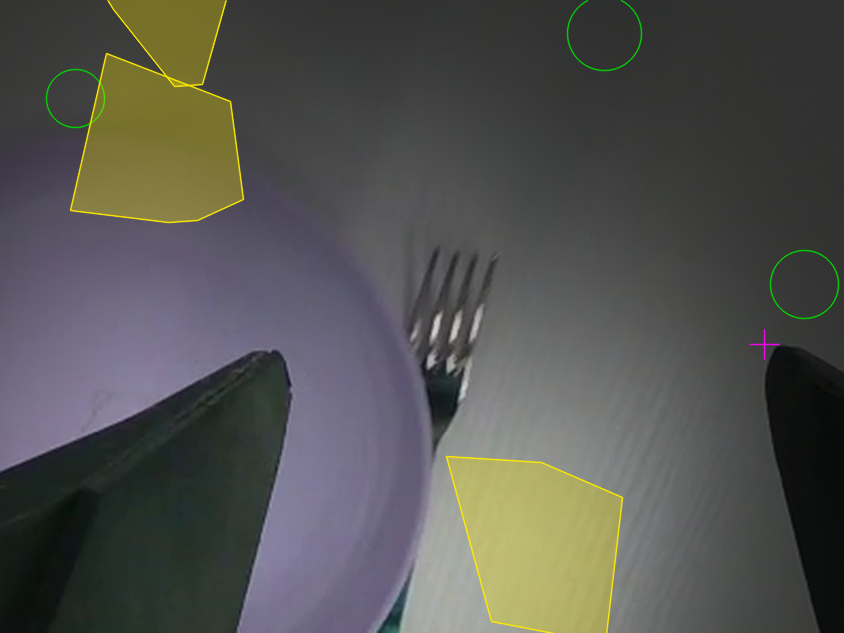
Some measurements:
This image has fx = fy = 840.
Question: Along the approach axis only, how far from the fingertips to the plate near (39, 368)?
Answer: The approach-axis offset between the TCP and the plate near (39, 368) is 0.062 metres.

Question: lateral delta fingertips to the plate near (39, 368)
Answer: The left/right gap between the gripper fingers and the plate near (39, 368) measures 0.155 metres left.

